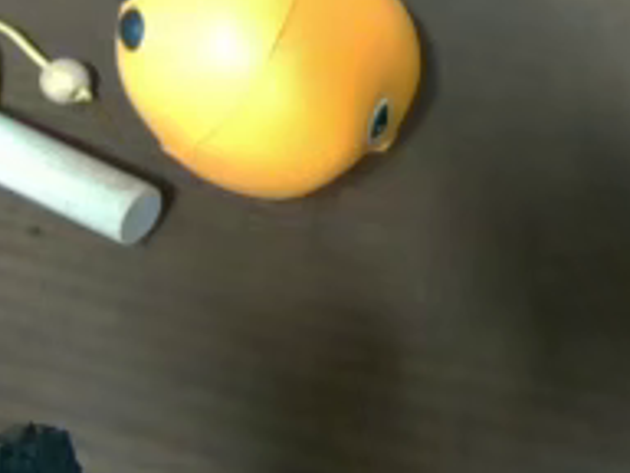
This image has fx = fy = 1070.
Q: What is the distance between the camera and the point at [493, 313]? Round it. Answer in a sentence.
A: The z-distance from the camera to the point at [493, 313] is 26 cm.
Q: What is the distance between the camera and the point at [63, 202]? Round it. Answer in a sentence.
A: The z-distance from the camera to the point at [63, 202] is 27 cm.
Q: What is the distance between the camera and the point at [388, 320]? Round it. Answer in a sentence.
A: The z-distance from the camera to the point at [388, 320] is 26 cm.
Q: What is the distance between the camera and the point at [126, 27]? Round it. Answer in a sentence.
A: The z-distance from the camera to the point at [126, 27] is 24 cm.
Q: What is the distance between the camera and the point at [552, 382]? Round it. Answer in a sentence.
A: The z-distance from the camera to the point at [552, 382] is 26 cm.
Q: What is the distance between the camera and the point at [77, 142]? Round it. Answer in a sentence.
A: The z-distance from the camera to the point at [77, 142] is 29 cm.
